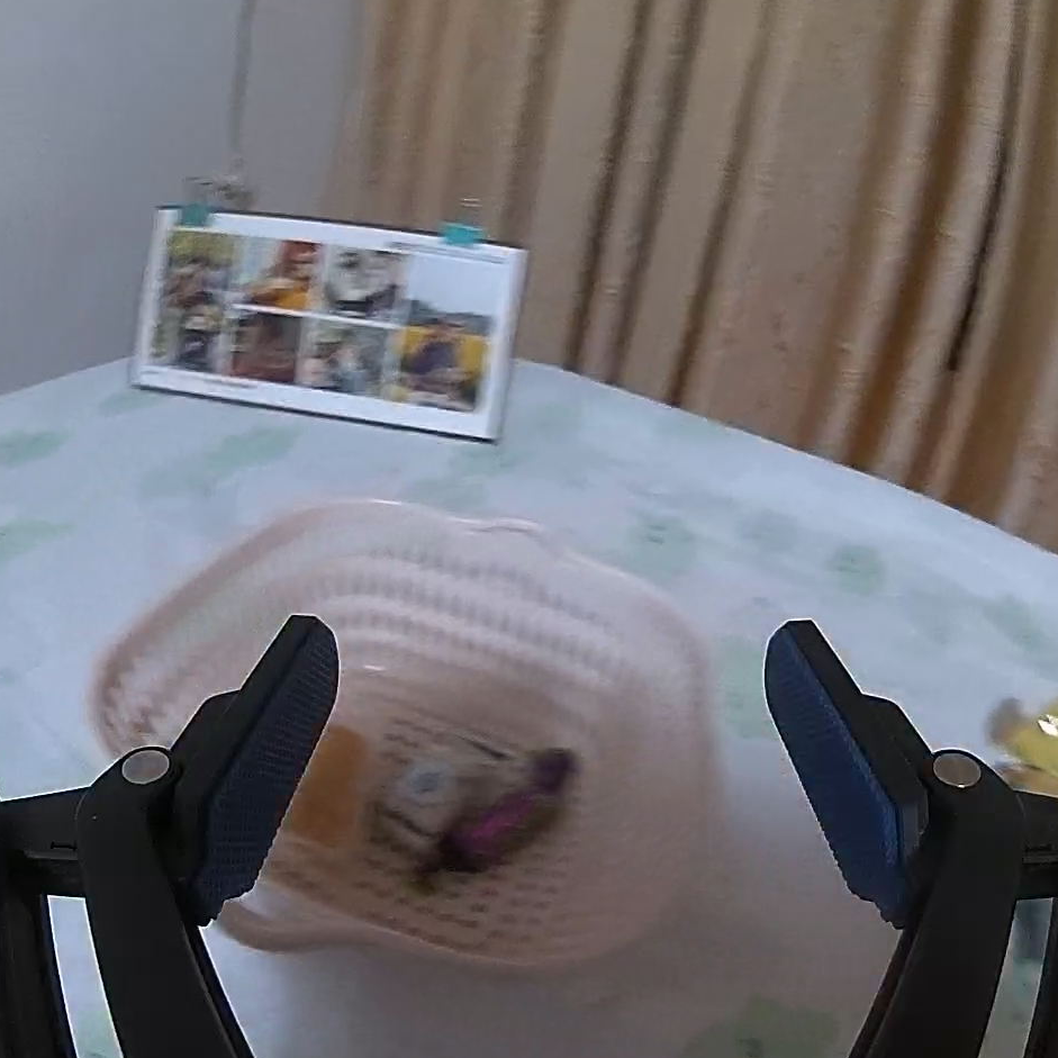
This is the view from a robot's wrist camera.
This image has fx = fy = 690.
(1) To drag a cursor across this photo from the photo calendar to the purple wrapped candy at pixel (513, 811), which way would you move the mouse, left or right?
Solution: right
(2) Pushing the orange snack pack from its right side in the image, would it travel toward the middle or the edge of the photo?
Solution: the edge
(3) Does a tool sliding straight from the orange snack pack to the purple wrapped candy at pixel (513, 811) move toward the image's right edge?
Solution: yes
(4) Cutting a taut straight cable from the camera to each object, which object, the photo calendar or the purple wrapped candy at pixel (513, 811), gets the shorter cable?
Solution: the purple wrapped candy
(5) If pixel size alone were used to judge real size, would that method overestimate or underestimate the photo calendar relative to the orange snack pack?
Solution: underestimate
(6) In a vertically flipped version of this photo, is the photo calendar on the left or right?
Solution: left
